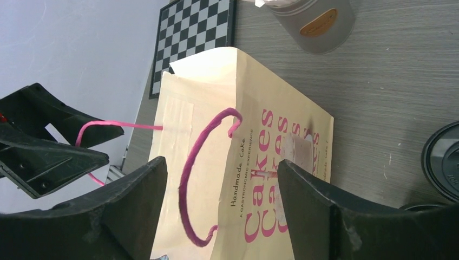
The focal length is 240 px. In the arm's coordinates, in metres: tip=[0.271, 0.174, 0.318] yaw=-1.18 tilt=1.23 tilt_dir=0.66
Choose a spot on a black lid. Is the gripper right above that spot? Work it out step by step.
Black lid: at (440, 151)
Where the gripper would land: (338, 182)
Error right in the picture ≈ 0.124 m
Error up in the picture ≈ 0.021 m
Picture right, in the arm's axes = (cos(yaw), sin(yaw)) = (cos(-1.18), sin(-1.18)) = (0.381, -0.925)
Picture up, in the arm's axes = (-sin(yaw), cos(yaw)) = (0.925, 0.381)
Move = error right × picture right + error up × picture up = 0.124 × (0.381, -0.925) + 0.021 × (0.925, 0.381) = (0.067, -0.107) m
Target = tip + move = (0.271, 0.174) + (0.067, -0.107) = (0.338, 0.067) m
Length of the move = √(0.067² + (-0.107)²) = 0.126 m
Lined up (within 0.02 m)? 0.126 ≥ 0.02, so no
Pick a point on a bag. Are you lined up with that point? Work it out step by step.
Bag: at (220, 80)
Where the gripper would land: (338, 182)
Error right in the picture ≈ -0.042 m
Error up in the picture ≈ 0.091 m
Picture right, in the arm's axes = (cos(yaw), sin(yaw)) = (cos(-1.18), sin(-1.18)) = (0.381, -0.925)
Picture up, in the arm's axes = (-sin(yaw), cos(yaw)) = (0.925, 0.381)
Move = error right × picture right + error up × picture up = -0.042 × (0.381, -0.925) + 0.091 × (0.925, 0.381) = (0.068, 0.074) m
Target = tip + move = (0.271, 0.174) + (0.068, 0.074) = (0.339, 0.248) m
Length of the move = √(0.068² + 0.074²) = 0.100 m
Lined up (within 0.02 m)? 0.100 ≥ 0.02, so no
